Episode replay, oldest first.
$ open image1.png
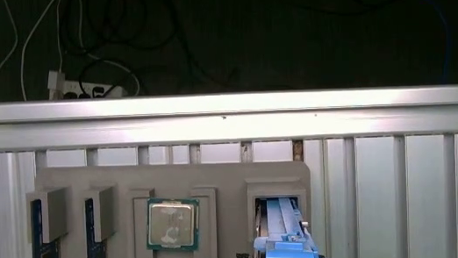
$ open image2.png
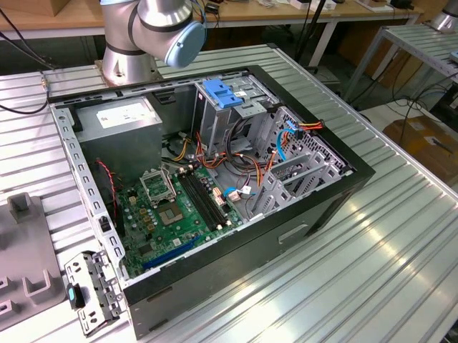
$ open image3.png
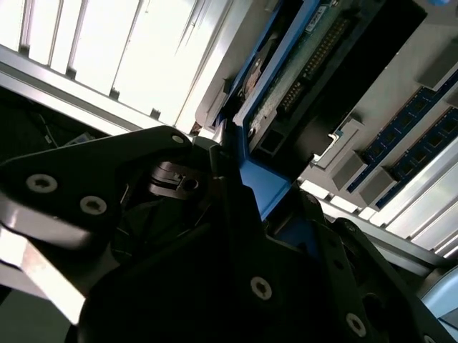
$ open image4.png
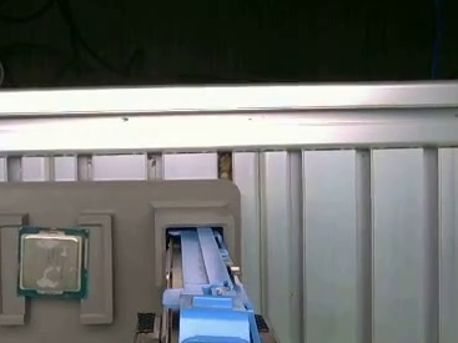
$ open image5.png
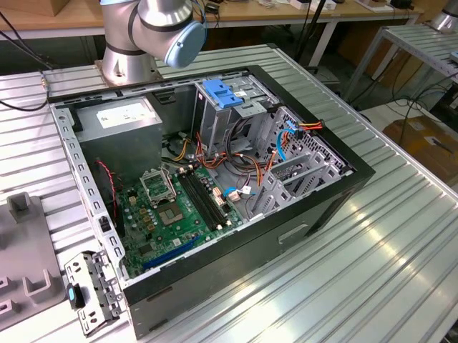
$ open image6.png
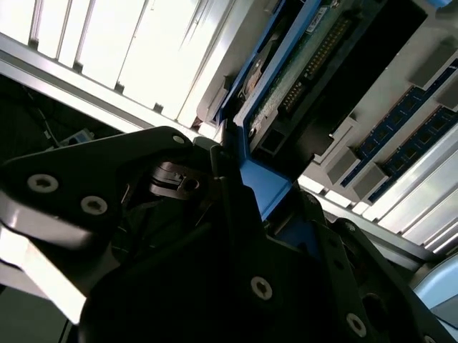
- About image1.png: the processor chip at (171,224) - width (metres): 0.04
